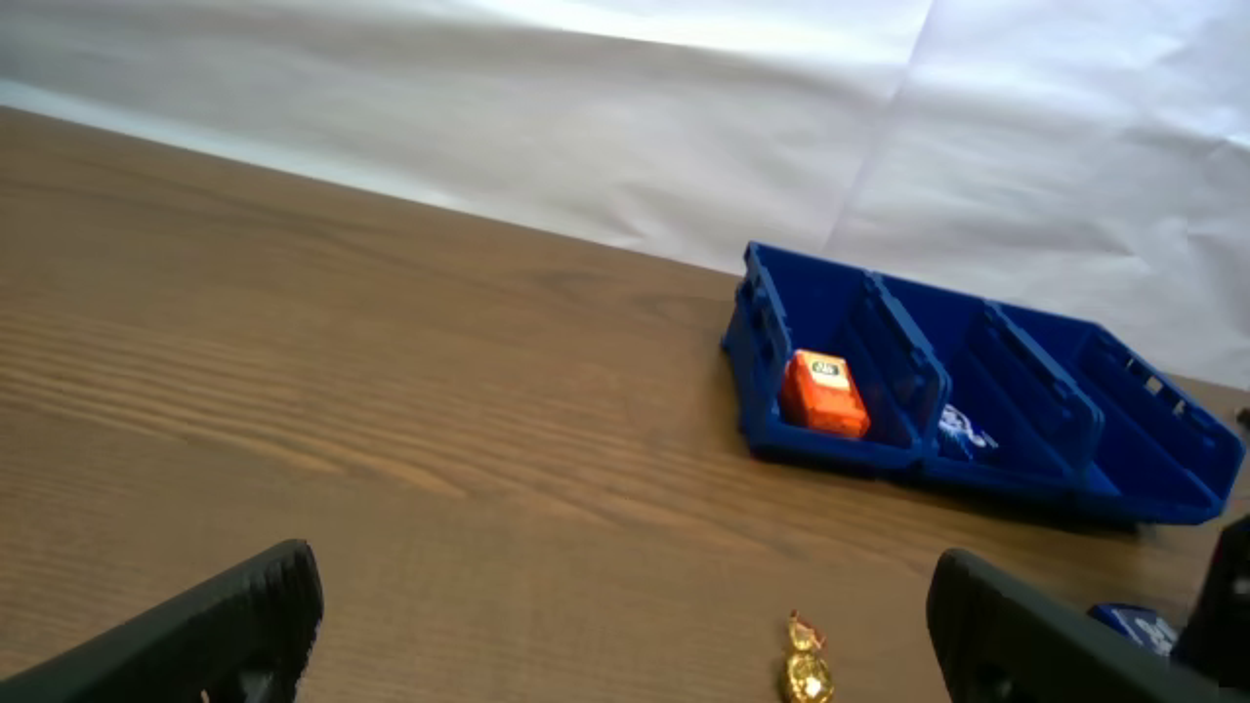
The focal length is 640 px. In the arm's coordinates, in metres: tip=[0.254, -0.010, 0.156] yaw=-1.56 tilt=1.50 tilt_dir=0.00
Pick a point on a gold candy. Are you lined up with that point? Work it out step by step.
Gold candy: at (801, 666)
Spot straight below the gripper: below the image
Error right in the image: about 0.117 m
Error up in the image: about 0.108 m
Image right, in the arm's axes = (cos(yaw), sin(yaw)) = (cos(-1.56), sin(-1.56)) = (0.011, -1.000)
Image up, in the arm's axes = (-sin(yaw), cos(yaw)) = (1.000, 0.011)
Move = error right * image right + error up * image up = 0.117 * (0.011, -1.000) + 0.108 * (1.000, 0.011) = (0.109, -0.116) m
Target = tip + move = (0.254, -0.010) + (0.109, -0.116) = (0.363, -0.126) m
Distance to move = sqrt(0.109^2 + (-0.116)^2) = 0.159 m
Lined up (within 0.02 m)? 0.159 >= 0.02, so no
